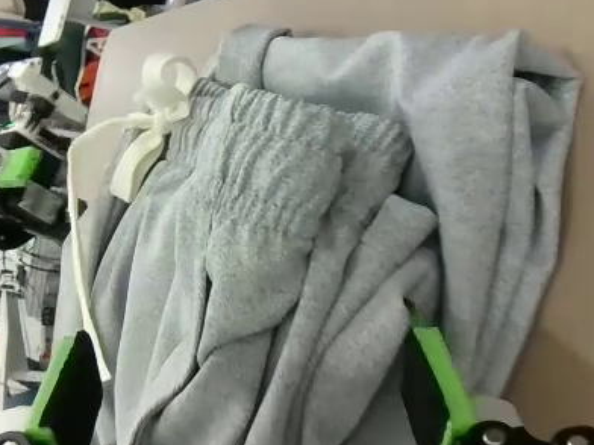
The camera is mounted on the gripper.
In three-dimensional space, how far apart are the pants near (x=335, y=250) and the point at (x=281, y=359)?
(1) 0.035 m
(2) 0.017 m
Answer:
(1) 0.035 m
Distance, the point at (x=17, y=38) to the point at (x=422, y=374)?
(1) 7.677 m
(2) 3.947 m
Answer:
(2) 3.947 m
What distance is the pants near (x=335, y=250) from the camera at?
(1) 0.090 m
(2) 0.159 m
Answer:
(2) 0.159 m
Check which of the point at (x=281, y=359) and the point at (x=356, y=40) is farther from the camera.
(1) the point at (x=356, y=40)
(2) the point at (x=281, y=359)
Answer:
(1) the point at (x=356, y=40)
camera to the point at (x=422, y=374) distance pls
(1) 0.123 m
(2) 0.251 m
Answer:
(1) 0.123 m
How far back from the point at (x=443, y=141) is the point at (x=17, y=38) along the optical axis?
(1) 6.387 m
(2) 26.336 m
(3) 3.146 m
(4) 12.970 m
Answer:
(3) 3.146 m
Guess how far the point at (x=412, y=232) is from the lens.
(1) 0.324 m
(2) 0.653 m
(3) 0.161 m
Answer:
(3) 0.161 m
